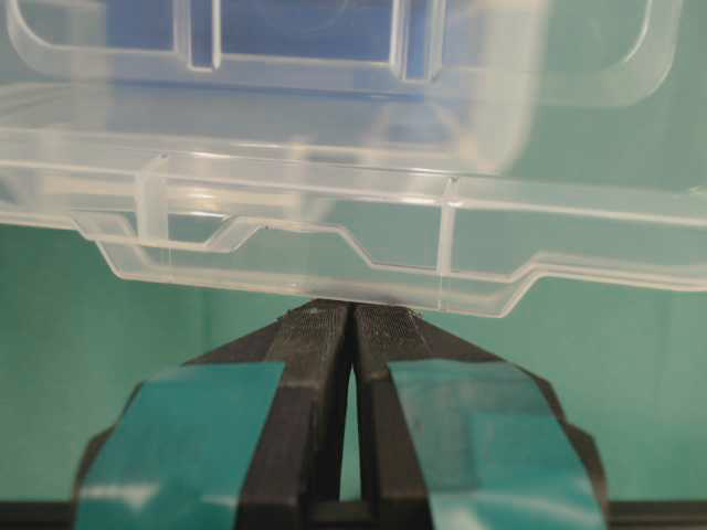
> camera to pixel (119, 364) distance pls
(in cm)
I'd say 35.5 centimeters.
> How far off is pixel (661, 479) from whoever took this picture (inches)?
About 13.7 inches from the camera.
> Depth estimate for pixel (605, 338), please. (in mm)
Roughly 331 millimeters from the viewpoint.
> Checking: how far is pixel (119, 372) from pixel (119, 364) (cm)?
The distance is about 0.4 centimeters.
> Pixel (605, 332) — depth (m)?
That's 0.330 meters.
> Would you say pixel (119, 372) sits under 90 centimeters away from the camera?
Yes.
